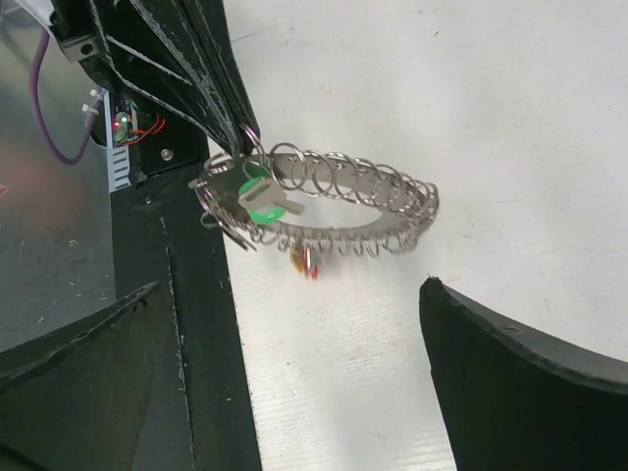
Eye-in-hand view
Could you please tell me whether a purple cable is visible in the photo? Yes, at the upper left.
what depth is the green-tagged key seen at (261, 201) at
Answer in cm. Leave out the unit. 21.5
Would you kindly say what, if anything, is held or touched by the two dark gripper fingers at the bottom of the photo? The two dark fingers are apart, and nothing appears to be held between them.
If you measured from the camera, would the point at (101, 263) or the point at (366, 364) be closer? point at (366, 364)
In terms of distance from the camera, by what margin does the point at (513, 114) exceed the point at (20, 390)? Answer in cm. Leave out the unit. 34.7
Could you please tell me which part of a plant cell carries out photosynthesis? The chloroplast
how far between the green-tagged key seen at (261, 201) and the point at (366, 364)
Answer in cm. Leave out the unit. 21.6
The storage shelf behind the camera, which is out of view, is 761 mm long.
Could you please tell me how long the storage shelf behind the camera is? 761 mm
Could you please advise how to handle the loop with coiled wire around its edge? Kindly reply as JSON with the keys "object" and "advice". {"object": "loop with coiled wire", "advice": "Grip it gently by the band and move it slowly, so the wire coils don't bend or snag."}
